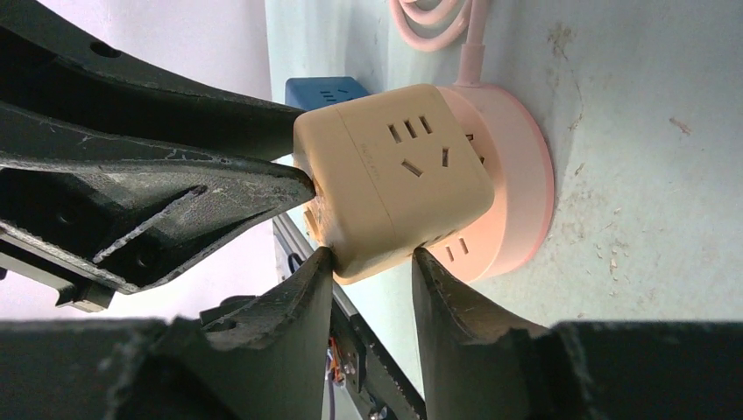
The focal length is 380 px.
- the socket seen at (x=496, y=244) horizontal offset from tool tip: Right: 5.2 cm.
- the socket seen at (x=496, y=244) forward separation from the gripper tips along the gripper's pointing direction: 0.9 cm.
